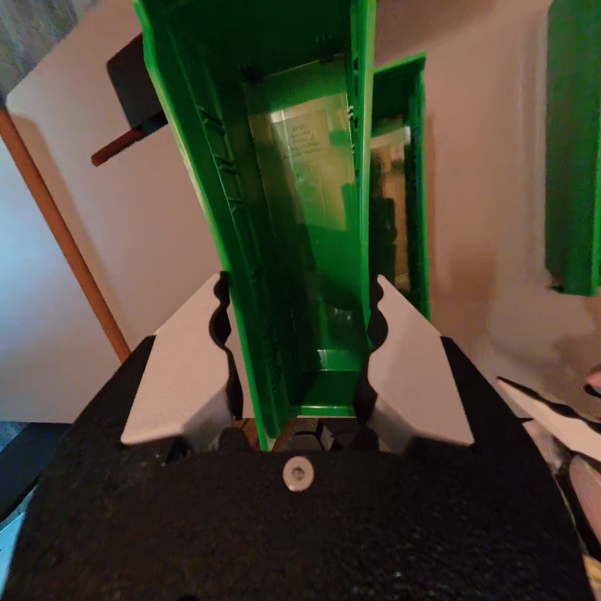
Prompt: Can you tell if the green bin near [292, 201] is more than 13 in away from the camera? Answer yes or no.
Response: no

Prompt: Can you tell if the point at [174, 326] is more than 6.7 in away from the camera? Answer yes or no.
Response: no

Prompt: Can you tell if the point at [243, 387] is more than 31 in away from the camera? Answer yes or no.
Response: no

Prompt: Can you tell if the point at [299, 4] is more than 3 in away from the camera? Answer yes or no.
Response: yes

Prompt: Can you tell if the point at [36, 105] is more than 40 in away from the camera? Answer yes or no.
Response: no

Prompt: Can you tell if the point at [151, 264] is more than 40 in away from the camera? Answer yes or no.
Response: no

